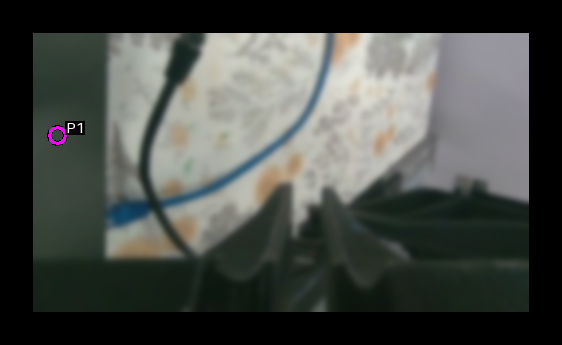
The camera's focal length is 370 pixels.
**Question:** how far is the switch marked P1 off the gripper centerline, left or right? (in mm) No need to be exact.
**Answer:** left 124

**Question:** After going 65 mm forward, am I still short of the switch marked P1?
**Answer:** No.

